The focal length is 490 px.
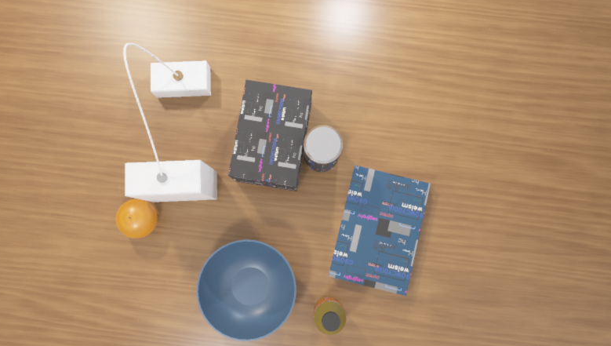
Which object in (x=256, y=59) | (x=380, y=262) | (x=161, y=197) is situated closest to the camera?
(x=161, y=197)

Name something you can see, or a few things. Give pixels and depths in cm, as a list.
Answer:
- bottle (329,315): 80.0 cm
- book (380,230): 90.9 cm
- box (270,135): 85.8 cm
- bowl (246,290): 91.4 cm

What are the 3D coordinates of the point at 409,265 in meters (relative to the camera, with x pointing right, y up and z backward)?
(0.189, -0.169, -0.901)

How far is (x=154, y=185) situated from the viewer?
793 mm

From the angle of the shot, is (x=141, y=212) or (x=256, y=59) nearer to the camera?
(x=141, y=212)

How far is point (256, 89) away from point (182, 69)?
0.536ft

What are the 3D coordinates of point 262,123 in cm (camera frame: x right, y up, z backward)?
(-7.5, 8.6, -86.1)

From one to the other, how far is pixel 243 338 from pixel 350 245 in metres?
0.249

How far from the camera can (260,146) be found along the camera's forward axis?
33.69 inches

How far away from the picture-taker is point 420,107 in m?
0.961

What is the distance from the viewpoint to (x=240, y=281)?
3.007 feet

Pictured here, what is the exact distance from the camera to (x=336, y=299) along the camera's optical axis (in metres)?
0.915

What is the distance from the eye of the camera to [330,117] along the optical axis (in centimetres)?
95.9

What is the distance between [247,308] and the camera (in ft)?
2.982

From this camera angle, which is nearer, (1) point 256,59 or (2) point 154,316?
(2) point 154,316

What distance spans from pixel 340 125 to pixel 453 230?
0.292 m

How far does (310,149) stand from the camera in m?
0.827

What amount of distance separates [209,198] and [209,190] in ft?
0.138
